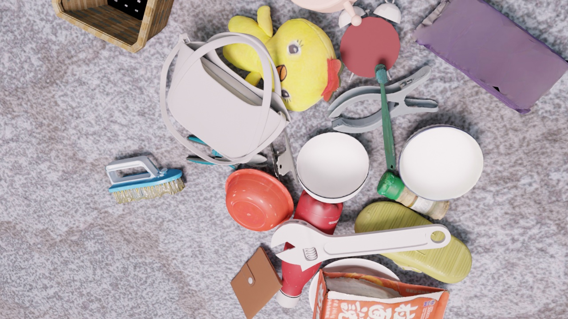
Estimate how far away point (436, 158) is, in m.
0.590
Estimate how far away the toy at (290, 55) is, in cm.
60.6
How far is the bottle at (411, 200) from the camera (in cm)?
65.9
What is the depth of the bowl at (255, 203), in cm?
69.6
